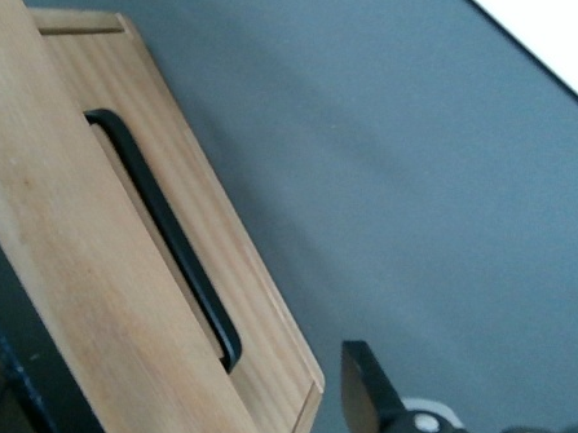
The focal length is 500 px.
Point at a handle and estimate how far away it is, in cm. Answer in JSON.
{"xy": [120, 138], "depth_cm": 26.9}
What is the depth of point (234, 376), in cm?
30.5
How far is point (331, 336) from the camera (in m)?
0.394
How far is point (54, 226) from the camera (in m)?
0.180
